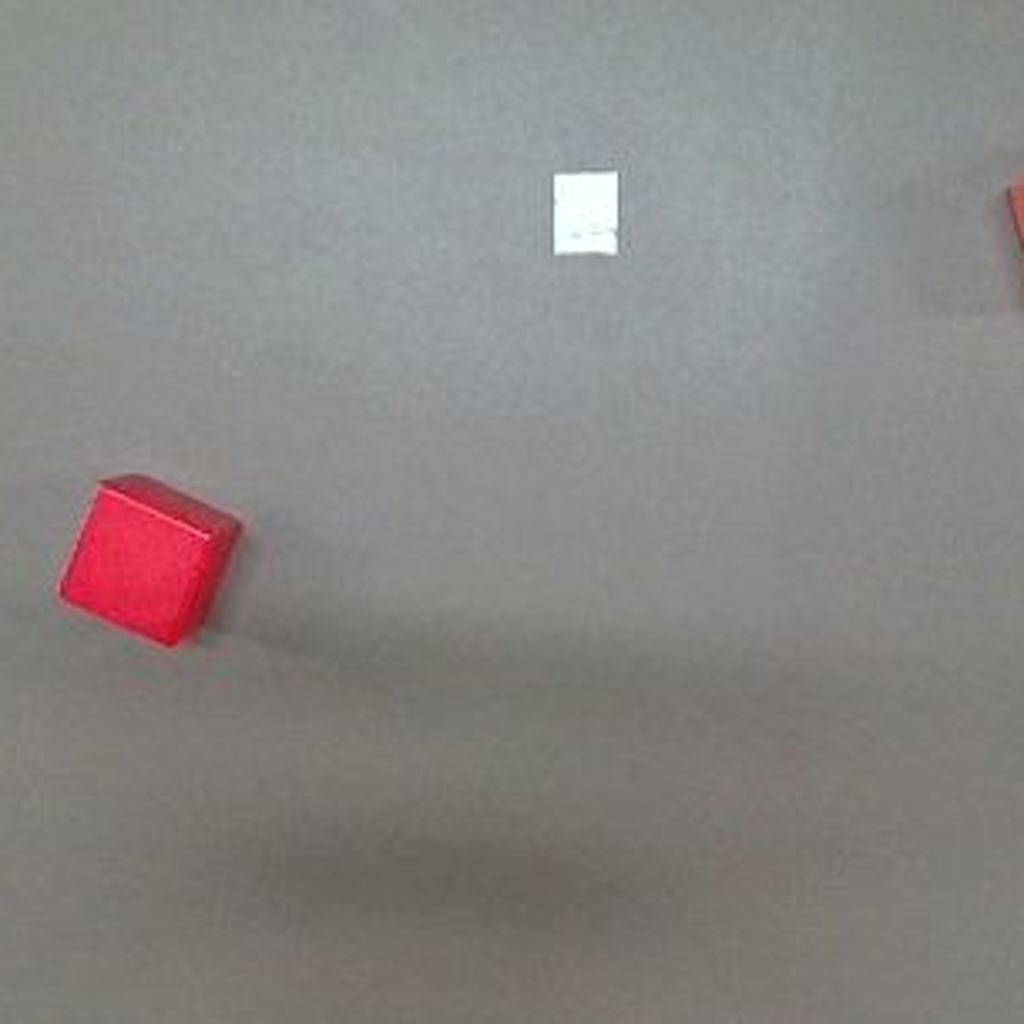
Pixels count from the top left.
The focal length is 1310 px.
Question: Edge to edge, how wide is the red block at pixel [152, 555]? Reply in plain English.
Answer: A gripper closing on the red block at pixel [152, 555] needs an opening of about 5.5 cm.

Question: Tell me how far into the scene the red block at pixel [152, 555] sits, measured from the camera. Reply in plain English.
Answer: Measured from the camera, the red block at pixel [152, 555] is 48.6 cm away.

